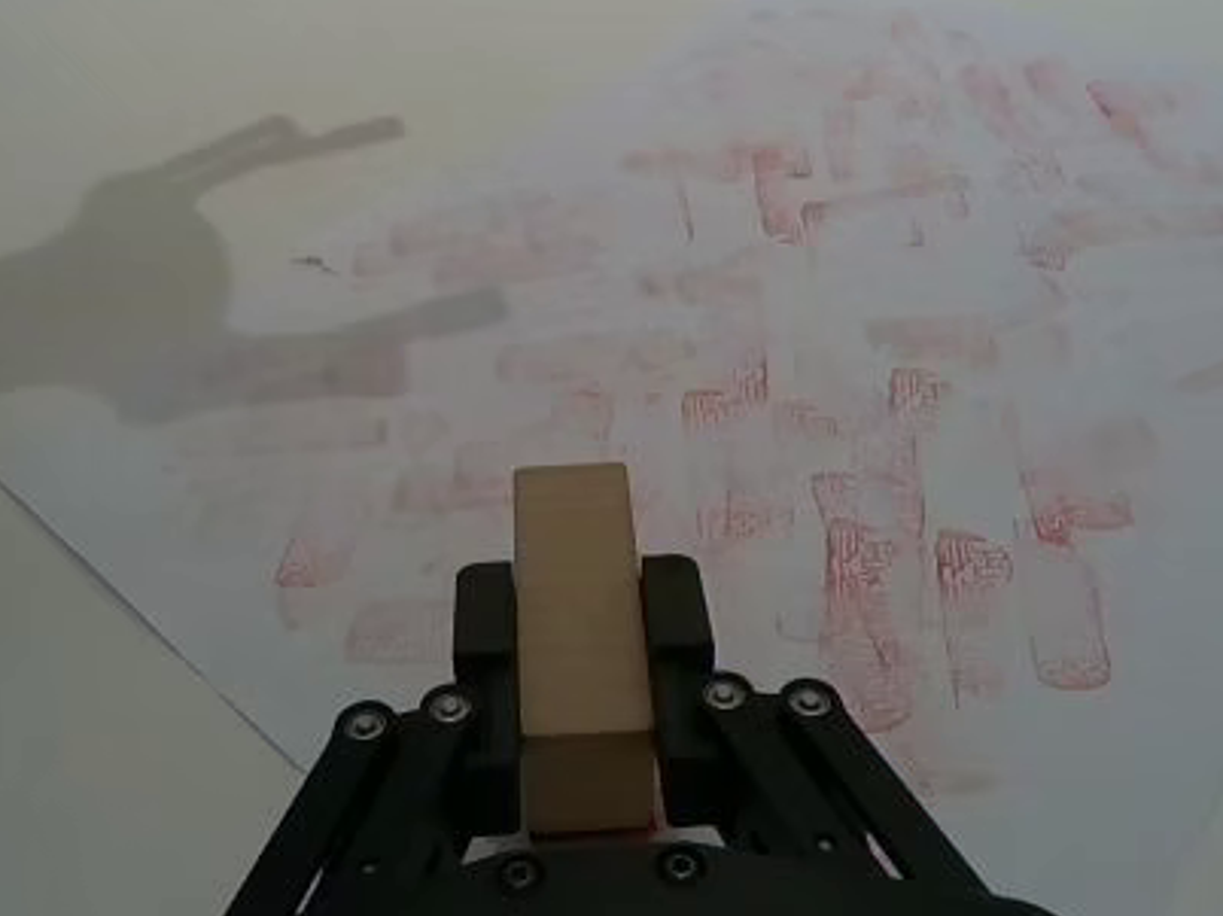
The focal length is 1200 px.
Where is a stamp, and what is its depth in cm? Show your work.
Location: (582, 637)
Opposite edges: (514, 653), (645, 648)
Apparent size = √((645 - 514)² + (653 - 648)²) = 131 px
True size ≈ 1.7 cm
Depth = focal length × true size / apparent size = 1200 × 1.7 / 131 = 15.6 cm
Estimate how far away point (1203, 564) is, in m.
0.206
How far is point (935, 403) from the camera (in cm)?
23.7
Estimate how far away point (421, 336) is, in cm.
25.7
